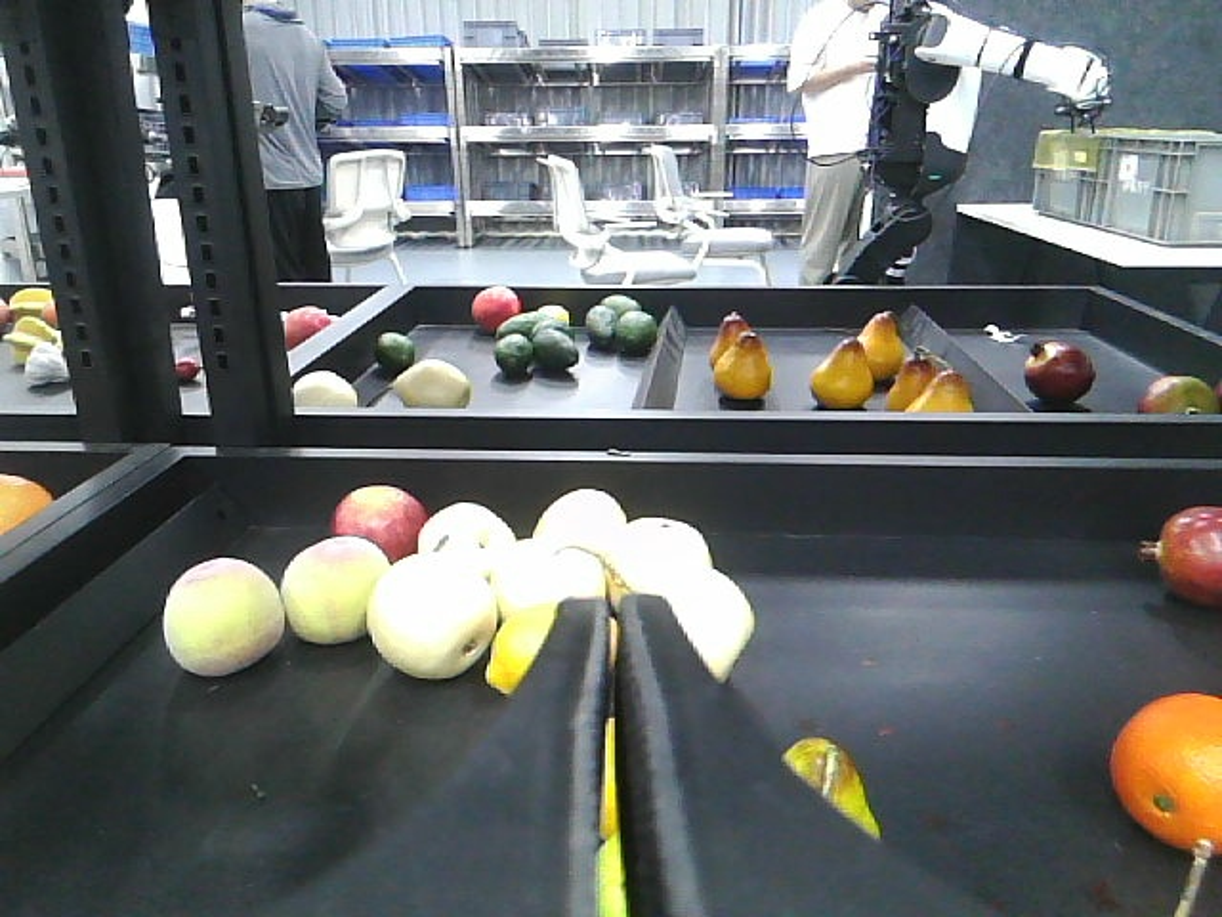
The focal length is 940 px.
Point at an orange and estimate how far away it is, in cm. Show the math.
Location: (1169, 768)
Edges: (1164, 696), (1164, 841)
Apparent size = 841 - 696 = 145 px
Real size ≈ 7.3 cm
Distance from the camera = focal length * real size / apparent size = 940 * 7.3 / 145 = 47.3 cm
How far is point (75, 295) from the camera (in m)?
0.867
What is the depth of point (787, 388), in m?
1.284
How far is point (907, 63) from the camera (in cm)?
226.6
